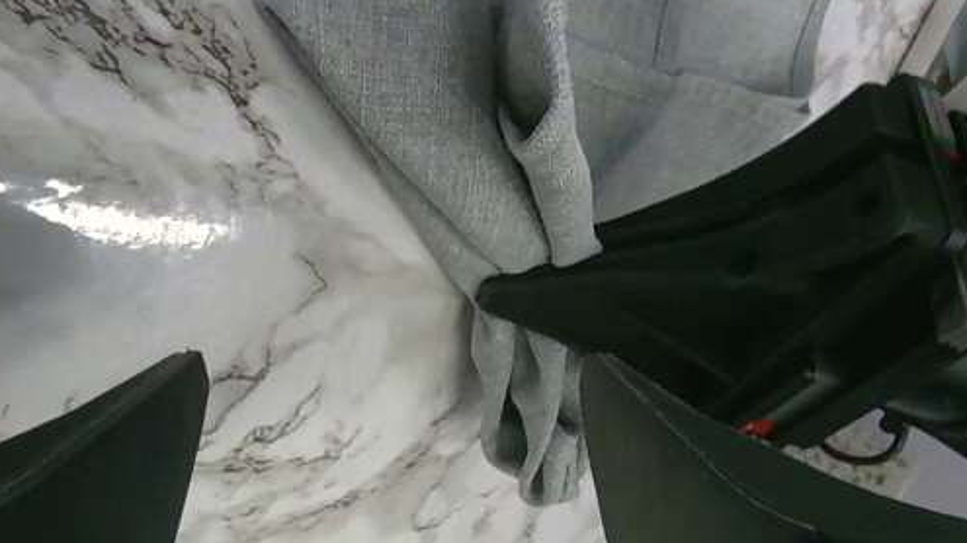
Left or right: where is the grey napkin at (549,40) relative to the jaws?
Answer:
Right
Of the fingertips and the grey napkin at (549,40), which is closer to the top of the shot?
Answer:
The grey napkin at (549,40)
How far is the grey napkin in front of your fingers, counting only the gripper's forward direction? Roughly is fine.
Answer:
65 mm
